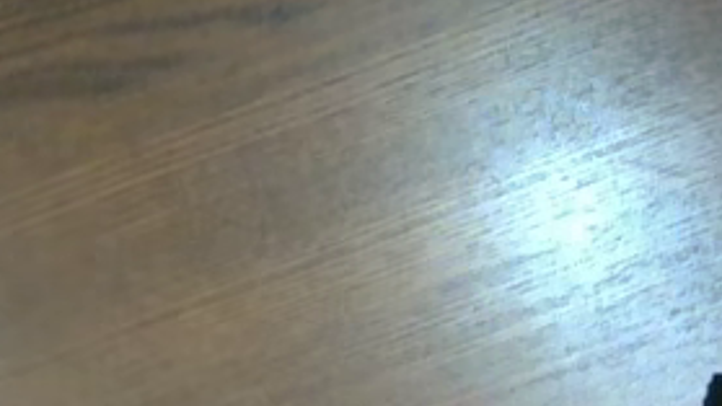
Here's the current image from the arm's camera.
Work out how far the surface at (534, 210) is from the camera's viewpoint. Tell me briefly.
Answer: Maybe 26.6cm.
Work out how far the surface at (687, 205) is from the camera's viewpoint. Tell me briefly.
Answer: Maybe 27.7cm.
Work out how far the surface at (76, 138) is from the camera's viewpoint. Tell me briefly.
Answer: Maybe 22.2cm.
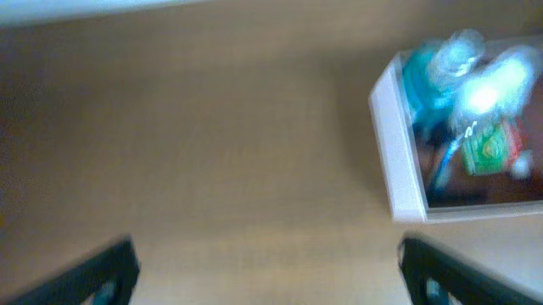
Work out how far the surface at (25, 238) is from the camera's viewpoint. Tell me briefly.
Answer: Maybe 41.5cm.
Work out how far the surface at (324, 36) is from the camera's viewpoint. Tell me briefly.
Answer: Maybe 46.4cm.
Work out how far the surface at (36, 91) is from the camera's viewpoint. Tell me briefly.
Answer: Maybe 47.9cm.
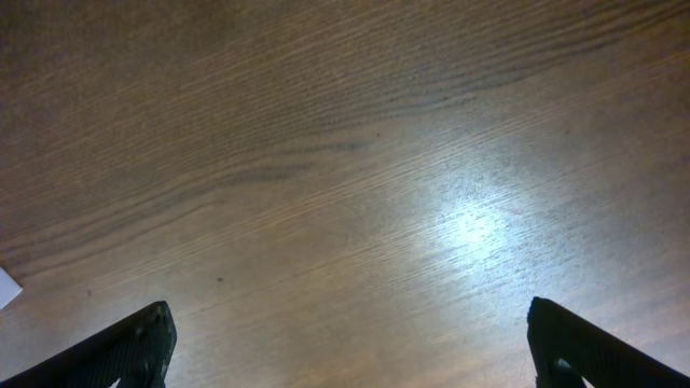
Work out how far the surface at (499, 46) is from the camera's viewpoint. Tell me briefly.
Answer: Maybe 20.8cm.
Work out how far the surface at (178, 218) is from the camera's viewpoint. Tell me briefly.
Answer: Maybe 22.9cm.
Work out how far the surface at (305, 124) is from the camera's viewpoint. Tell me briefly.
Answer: Maybe 21.4cm.
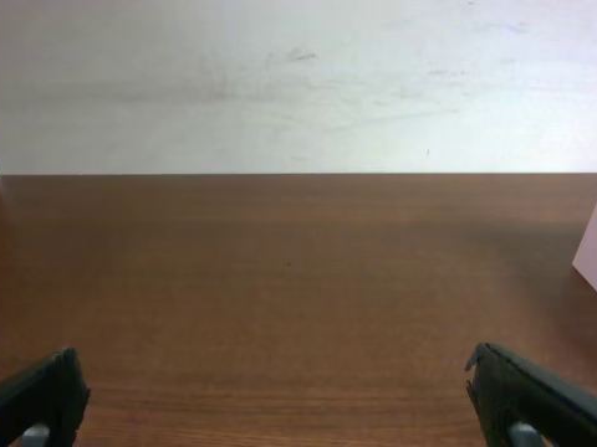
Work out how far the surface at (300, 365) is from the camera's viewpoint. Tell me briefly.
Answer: Maybe 30.5cm.
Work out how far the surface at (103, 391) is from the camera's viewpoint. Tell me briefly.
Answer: Maybe 28.7cm.
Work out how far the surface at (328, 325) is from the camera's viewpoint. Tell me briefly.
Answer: Maybe 33.9cm.
